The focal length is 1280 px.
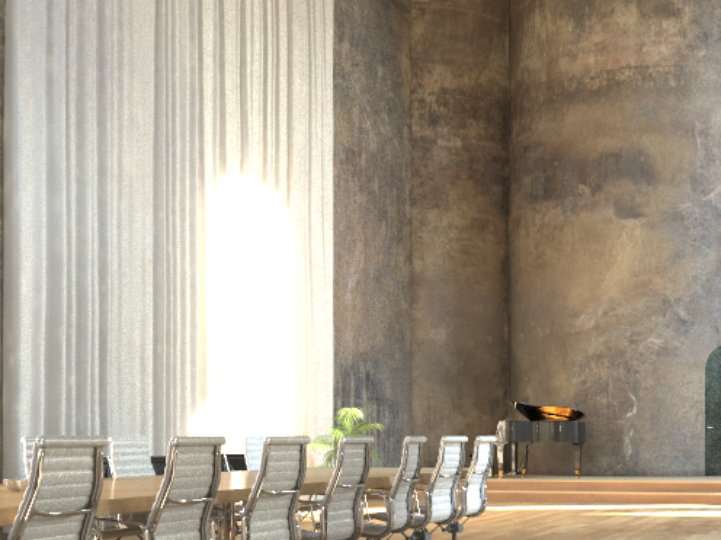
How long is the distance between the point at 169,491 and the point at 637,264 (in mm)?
17634

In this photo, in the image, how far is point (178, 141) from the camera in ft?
51.9

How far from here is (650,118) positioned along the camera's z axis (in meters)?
22.3

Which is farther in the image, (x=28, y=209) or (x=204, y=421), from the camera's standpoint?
(x=204, y=421)

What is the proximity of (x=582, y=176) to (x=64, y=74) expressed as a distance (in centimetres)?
1126

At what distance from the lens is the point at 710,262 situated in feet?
72.1

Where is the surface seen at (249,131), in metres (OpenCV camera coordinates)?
(-1.45, -1.79, 17.49)

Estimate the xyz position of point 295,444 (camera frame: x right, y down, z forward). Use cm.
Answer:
(-33, 88, 641)

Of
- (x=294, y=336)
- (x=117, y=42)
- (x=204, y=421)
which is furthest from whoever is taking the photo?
(x=294, y=336)

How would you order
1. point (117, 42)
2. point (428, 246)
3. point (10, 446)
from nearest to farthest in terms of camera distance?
point (10, 446)
point (117, 42)
point (428, 246)

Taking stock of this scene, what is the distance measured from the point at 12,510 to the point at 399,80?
769 inches

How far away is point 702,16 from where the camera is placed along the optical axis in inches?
885

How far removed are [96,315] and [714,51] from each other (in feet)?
42.7

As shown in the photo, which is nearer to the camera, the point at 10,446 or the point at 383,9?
the point at 10,446

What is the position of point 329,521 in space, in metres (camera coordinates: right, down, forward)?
(-0.18, 1.39, 6.99)

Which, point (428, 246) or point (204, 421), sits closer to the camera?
point (204, 421)

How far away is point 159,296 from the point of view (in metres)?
15.2

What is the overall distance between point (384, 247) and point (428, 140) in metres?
2.68

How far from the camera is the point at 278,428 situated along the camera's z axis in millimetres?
17934

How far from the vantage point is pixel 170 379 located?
1524 cm

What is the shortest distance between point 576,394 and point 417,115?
5.99m

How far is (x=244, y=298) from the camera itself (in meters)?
17.2

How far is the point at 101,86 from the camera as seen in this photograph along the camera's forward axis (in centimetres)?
1443
